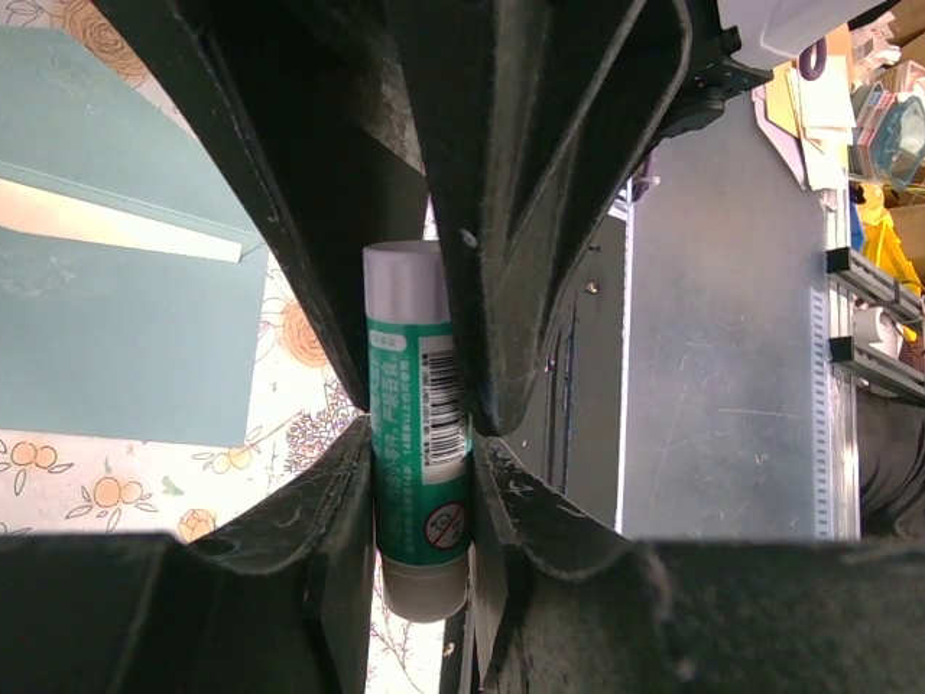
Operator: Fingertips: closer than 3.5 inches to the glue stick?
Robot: Yes.
